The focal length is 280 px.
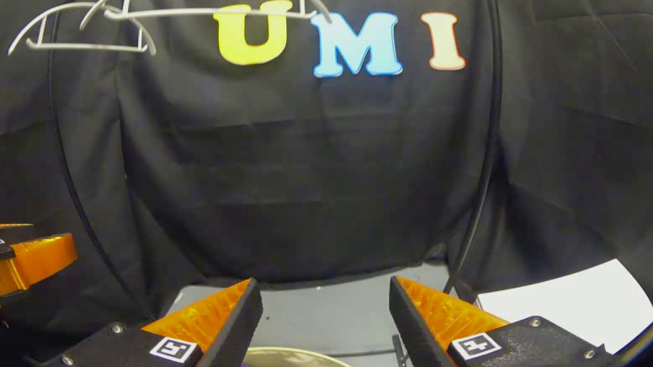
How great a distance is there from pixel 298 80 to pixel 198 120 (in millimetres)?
400

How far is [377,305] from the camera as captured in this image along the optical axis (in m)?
1.054

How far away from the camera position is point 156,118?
87.3 centimetres

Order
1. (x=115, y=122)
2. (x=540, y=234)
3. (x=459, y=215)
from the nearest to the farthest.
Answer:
(x=540, y=234) → (x=115, y=122) → (x=459, y=215)

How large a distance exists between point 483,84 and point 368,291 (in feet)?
3.600

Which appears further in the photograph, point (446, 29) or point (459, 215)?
point (459, 215)

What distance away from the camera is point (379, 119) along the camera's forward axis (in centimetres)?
92.2

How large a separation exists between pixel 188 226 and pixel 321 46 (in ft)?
3.110

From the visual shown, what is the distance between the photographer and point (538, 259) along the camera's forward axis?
723mm

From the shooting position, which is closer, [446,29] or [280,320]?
[446,29]

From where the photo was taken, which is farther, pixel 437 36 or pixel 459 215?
pixel 459 215

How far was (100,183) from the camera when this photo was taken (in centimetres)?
79.2

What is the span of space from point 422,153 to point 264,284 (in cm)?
94.8

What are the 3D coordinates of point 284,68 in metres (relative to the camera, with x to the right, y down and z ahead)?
(-0.147, -0.445, 0.846)

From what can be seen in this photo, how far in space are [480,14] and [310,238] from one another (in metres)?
1.264

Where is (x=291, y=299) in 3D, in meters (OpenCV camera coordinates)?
(-0.151, 0.584, 1.095)

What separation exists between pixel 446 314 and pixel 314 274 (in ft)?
3.728

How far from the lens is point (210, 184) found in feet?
3.155

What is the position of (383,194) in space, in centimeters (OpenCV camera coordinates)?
(22.1, 5.2, 103.8)

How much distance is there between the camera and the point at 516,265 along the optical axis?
844mm

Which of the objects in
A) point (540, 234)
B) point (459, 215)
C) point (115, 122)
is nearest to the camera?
point (540, 234)

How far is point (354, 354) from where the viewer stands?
0.833 meters

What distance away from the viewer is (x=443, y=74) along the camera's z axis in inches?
34.34
